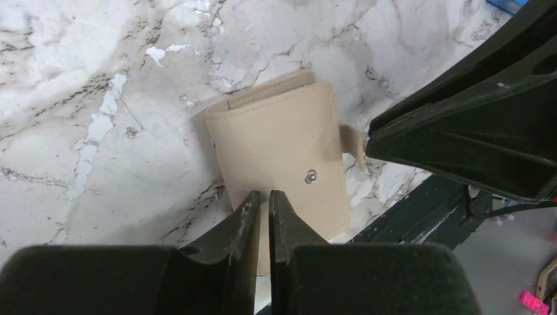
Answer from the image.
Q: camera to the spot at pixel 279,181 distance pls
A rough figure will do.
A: 16cm
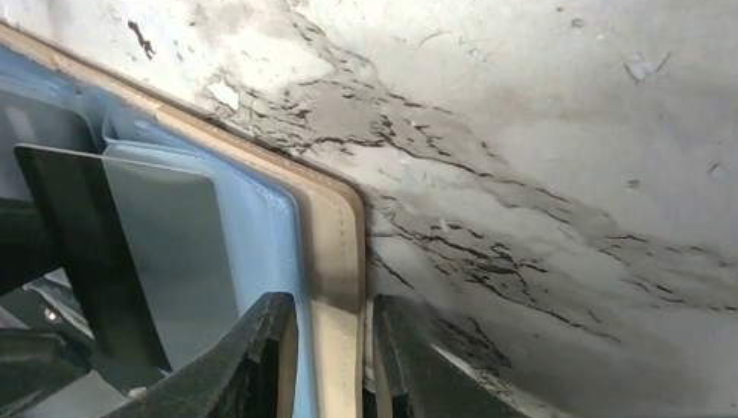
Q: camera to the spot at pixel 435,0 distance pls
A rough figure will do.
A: 10cm
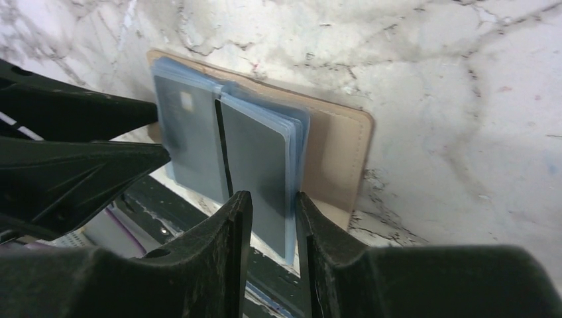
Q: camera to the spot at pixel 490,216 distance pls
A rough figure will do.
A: 11cm
